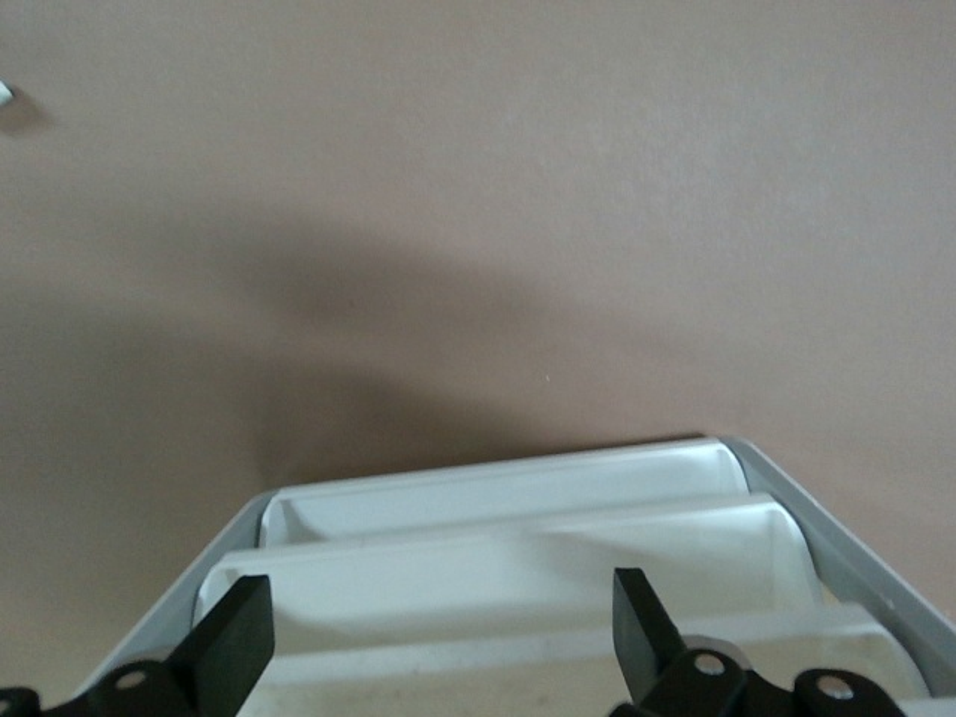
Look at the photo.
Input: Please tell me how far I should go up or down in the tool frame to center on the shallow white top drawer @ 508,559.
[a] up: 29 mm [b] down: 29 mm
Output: b
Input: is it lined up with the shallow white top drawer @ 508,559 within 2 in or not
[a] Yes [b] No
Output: a
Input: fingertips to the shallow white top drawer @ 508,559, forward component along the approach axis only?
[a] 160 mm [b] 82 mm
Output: b
